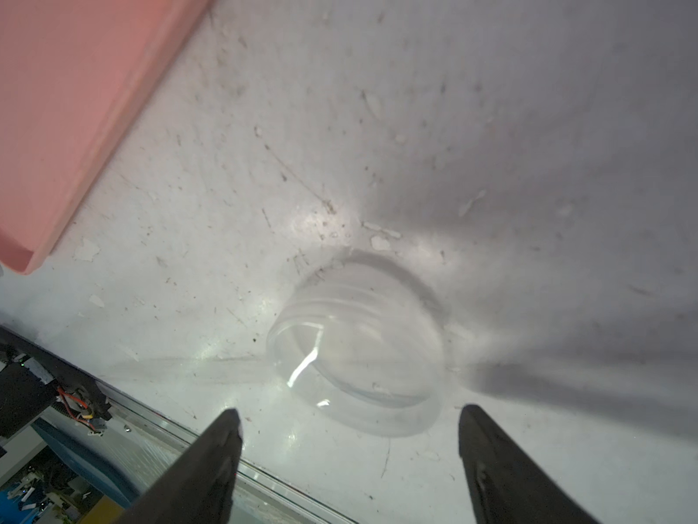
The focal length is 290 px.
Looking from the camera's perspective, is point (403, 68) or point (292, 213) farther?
point (292, 213)

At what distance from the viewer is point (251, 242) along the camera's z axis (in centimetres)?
11.1

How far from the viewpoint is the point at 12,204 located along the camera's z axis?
17.1 cm

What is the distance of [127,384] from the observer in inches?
10.66

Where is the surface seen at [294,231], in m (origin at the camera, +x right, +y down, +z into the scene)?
(-0.019, -0.010, 0.100)

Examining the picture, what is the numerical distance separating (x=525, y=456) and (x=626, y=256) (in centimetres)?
5.0

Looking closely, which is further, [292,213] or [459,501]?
[459,501]

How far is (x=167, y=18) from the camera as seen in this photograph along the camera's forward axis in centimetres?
7.6

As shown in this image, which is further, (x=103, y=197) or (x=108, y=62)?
(x=103, y=197)

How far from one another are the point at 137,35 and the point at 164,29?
0.011 metres

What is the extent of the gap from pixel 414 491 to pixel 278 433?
0.284 feet

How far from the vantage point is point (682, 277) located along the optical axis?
0.064 m

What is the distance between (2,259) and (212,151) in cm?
20.9

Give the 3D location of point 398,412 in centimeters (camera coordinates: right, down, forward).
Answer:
(2.1, 6.1, 12.9)

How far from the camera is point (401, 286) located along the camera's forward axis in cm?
9.5

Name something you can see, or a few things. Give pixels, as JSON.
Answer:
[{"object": "clear lid", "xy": [355, 349]}]

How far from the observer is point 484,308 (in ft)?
0.285

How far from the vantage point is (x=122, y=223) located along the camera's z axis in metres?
0.140
